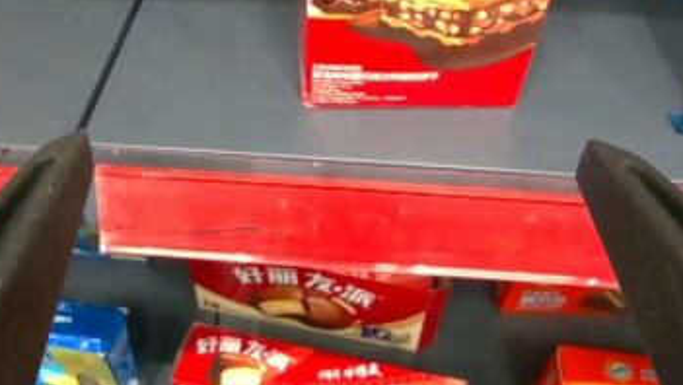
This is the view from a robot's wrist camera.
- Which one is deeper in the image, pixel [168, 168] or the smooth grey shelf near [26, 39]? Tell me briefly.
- The smooth grey shelf near [26, 39] is more distant.
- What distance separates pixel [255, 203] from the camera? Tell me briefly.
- About 27.9 cm from the camera.
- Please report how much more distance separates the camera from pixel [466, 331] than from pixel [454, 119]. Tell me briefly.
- About 38.5 cm further away.
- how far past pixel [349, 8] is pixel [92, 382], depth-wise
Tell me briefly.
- Roughly 30.1 cm.
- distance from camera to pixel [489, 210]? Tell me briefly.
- The camera is 27.9 cm from pixel [489, 210].
